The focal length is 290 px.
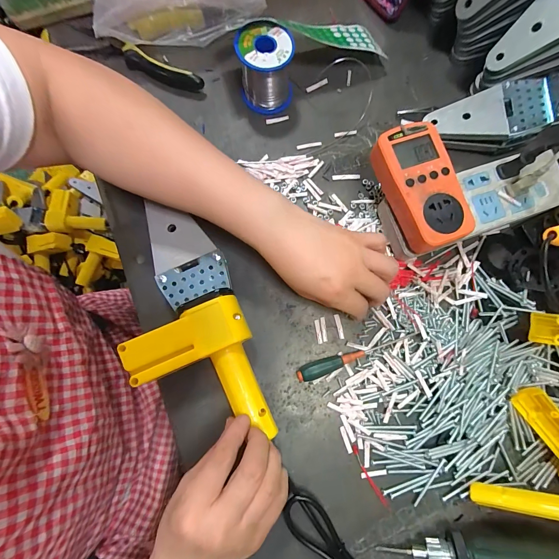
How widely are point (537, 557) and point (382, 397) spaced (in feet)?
0.604

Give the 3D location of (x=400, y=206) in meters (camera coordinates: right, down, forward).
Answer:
(0.126, -0.074, 0.299)

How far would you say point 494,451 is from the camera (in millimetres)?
290

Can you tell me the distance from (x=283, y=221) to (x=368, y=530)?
0.321m

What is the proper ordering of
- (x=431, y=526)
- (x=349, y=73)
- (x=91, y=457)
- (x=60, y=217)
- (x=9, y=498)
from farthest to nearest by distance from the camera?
(x=60, y=217) → (x=349, y=73) → (x=431, y=526) → (x=91, y=457) → (x=9, y=498)

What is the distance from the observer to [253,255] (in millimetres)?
347

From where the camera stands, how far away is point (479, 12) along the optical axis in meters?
0.356

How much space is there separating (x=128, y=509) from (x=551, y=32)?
0.723 metres

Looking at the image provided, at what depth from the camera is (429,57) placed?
0.423 m

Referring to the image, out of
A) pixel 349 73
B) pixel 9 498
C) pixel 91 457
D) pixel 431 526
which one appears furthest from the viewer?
pixel 349 73

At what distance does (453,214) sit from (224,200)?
0.223 m

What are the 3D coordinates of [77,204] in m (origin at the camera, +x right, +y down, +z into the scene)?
(-0.585, -0.216, 0.922)

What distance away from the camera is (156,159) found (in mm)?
263

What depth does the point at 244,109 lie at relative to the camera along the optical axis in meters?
0.398

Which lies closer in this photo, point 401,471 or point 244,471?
point 244,471

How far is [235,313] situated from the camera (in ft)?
0.966

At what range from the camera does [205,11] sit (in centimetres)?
40.8

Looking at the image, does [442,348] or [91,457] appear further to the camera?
[442,348]

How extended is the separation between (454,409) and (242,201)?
303mm

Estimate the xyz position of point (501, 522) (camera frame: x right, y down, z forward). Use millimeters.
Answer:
(233, 254, 275)

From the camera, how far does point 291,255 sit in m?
0.267

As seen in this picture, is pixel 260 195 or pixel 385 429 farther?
pixel 385 429
